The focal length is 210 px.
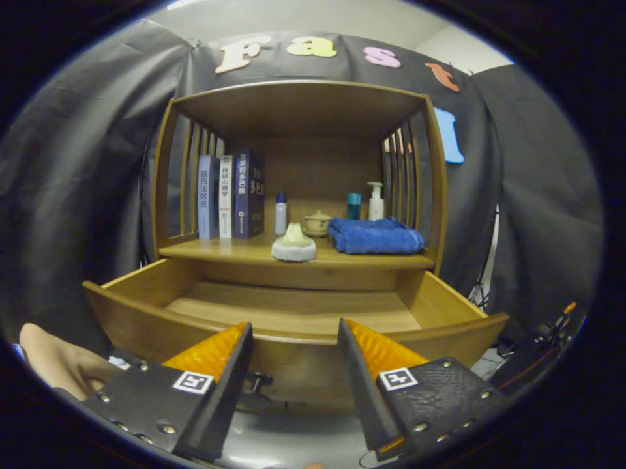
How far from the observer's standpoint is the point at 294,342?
0.479 feet

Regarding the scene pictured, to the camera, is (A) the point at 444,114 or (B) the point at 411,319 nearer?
(B) the point at 411,319

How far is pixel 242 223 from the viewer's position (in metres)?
0.526

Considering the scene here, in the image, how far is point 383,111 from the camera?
0.419 m

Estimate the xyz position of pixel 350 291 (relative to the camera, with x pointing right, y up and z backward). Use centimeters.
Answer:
(8.8, -15.0, -47.3)

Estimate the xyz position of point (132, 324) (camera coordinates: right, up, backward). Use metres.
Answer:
(-0.203, -0.115, -0.155)

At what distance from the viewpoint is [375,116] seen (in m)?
0.452

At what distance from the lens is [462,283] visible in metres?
0.788

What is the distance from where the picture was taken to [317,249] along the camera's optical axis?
0.434 m

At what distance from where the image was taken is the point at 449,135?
680 mm

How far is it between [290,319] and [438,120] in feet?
3.280

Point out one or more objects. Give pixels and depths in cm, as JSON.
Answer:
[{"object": "lidded jar", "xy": [317, 223], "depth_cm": 57.6}, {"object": "small white bottle", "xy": [280, 213], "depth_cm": 58.6}, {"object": "folded blue towel", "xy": [374, 236], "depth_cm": 38.4}, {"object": "countertop", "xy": [227, 251], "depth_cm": 37.9}, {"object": "pump bottle", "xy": [375, 200], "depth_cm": 59.9}]

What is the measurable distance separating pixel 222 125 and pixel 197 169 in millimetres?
173

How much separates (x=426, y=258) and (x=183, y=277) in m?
0.510

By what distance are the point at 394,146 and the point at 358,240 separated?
0.391m

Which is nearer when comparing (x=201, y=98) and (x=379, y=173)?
(x=201, y=98)

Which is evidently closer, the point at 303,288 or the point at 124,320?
the point at 124,320

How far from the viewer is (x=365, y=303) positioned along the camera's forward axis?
421 mm
